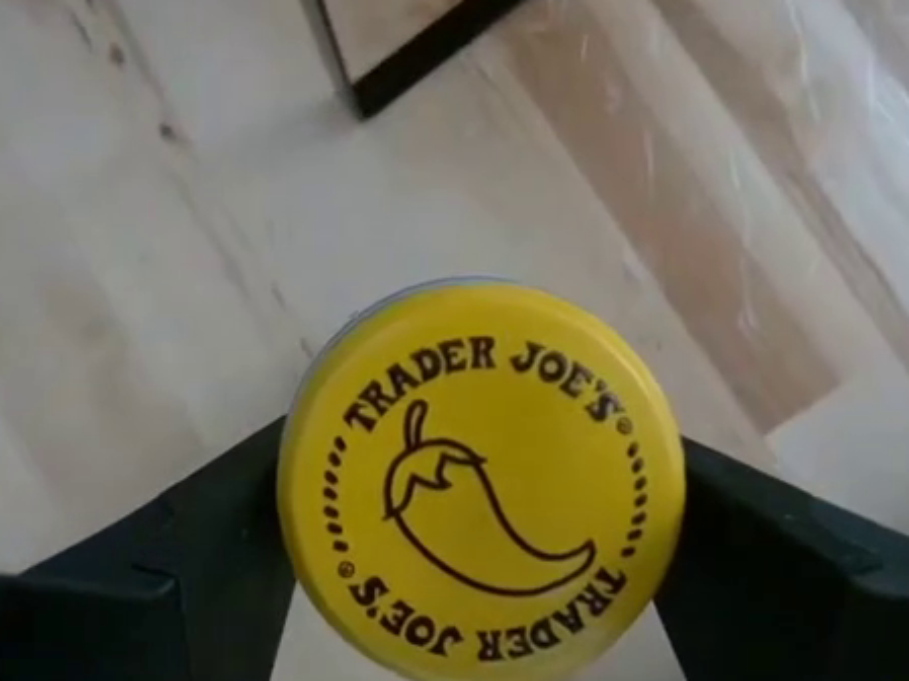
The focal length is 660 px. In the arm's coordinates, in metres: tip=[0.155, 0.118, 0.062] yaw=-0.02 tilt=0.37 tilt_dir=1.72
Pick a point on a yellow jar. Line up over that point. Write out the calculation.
Yellow jar: at (482, 465)
Spot straight below the gripper: (465, 441)
Error right in the picture ≈ 0.001 m
Error up in the picture ≈ 0.003 m
Picture right, in the arm's axes = (cos(yaw), sin(yaw)) = (cos(-0.02), sin(-0.02)) = (1.000, -0.020)
Picture up, in the arm's axes = (-sin(yaw), cos(yaw)) = (0.020, 1.000)
Move = error right × picture right + error up × picture up = 0.001 × (1.000, -0.020) + 0.003 × (0.020, 1.000) = (0.001, 0.003) m
Goal = tip + move = (0.155, 0.118) + (0.001, 0.003) = (0.156, 0.121) m
Distance to move = √(0.001² + 0.003²) = 0.003 m
Lined up already (within 0.02 m)? 0.003 < 0.02, so yes
